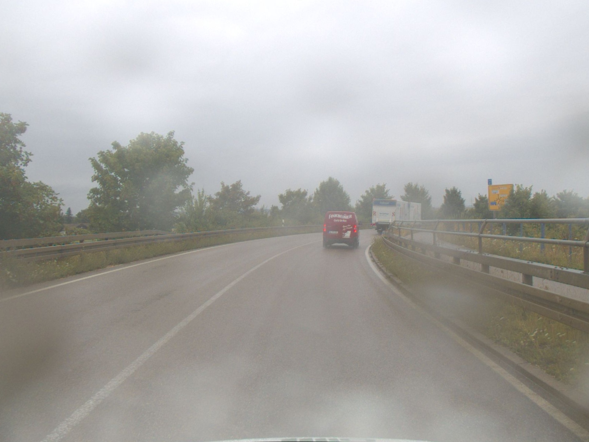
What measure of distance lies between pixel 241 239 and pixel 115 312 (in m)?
27.6

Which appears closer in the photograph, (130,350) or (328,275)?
(130,350)

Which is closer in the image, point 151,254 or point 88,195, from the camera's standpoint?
point 151,254

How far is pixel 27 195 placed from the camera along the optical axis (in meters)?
17.9

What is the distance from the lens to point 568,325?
7069mm

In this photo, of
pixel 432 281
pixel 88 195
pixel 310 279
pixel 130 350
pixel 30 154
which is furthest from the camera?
pixel 88 195

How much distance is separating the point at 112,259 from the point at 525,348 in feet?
46.3

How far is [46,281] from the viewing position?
13.6m

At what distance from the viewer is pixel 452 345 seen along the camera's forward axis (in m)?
7.42

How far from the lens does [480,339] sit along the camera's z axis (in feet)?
24.9

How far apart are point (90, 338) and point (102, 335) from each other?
22 cm

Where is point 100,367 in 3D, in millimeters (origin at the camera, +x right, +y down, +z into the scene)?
(-1980, 1419, 6084)

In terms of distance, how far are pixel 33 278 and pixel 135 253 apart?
6950 millimetres

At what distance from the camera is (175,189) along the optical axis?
33.4m

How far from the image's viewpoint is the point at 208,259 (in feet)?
68.9

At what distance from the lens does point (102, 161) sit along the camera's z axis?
109 ft

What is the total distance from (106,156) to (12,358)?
27278mm

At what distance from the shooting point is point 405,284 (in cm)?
1401

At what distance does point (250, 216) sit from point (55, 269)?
1452 inches

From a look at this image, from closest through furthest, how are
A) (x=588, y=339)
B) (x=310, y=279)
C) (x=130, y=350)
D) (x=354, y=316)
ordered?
(x=588, y=339) < (x=130, y=350) < (x=354, y=316) < (x=310, y=279)

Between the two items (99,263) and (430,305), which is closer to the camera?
(430,305)

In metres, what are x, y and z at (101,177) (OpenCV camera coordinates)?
(-10.68, -2.30, 32.95)

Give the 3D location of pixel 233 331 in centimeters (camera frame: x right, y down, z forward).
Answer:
(-84, 145, 821)
